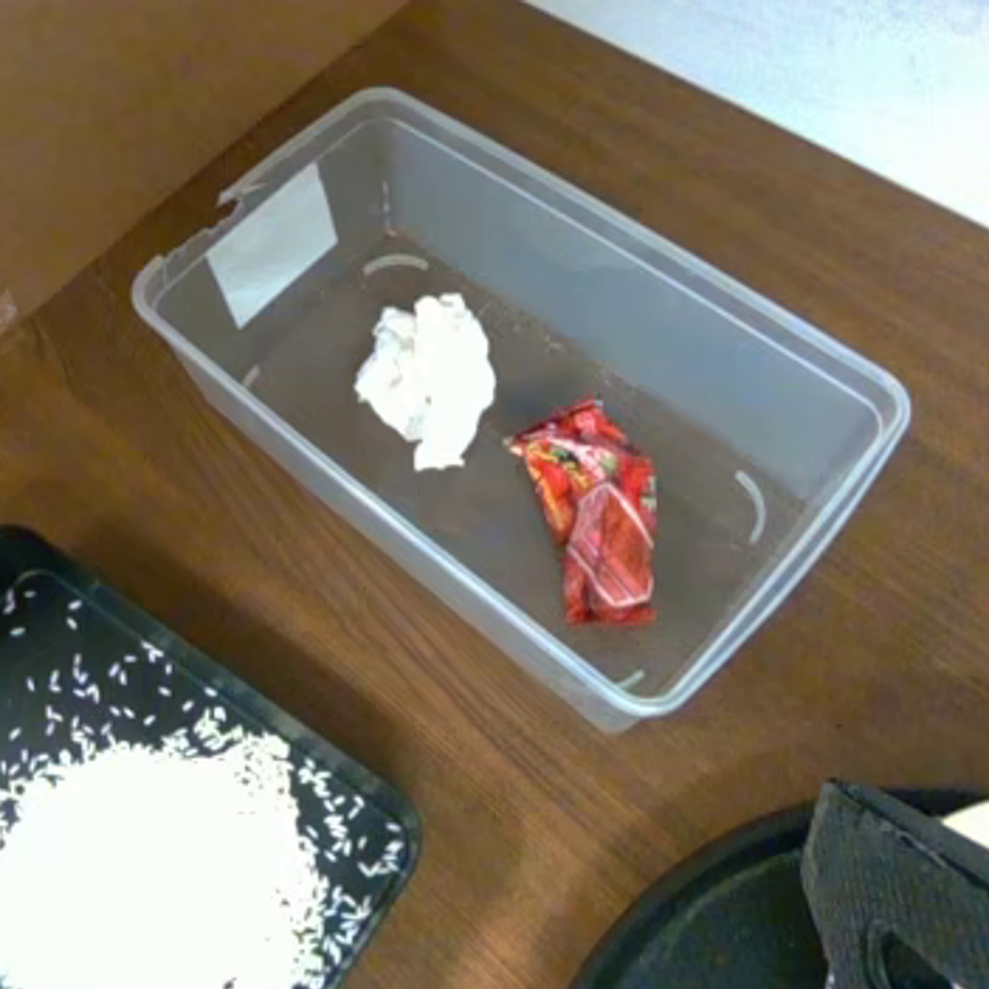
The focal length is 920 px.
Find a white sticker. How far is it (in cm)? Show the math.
Pixel: (285, 235)
Opposite edges: (222, 291), (325, 199)
Apparent size = √((325 − 222)² + (291 − 199)²) = 138 px
True size ≈ 7.8 cm
Distance from the camera = focal length × true size ÷ apparent size = 920 × 7.8 ÷ 138 = 52.0 cm
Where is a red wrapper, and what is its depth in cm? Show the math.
Pixel: (590, 474)
Opposite edges: (564, 411), (638, 624)
Apparent size = √((638 − 564)² + (624 − 411)²) = 225 px
True size ≈ 11.3 cm
Distance from the camera = focal length × true size ÷ apparent size = 920 × 11.3 ÷ 225 = 46.2 cm
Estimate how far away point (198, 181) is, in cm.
60.6
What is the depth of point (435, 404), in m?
0.474
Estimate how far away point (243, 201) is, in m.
0.468
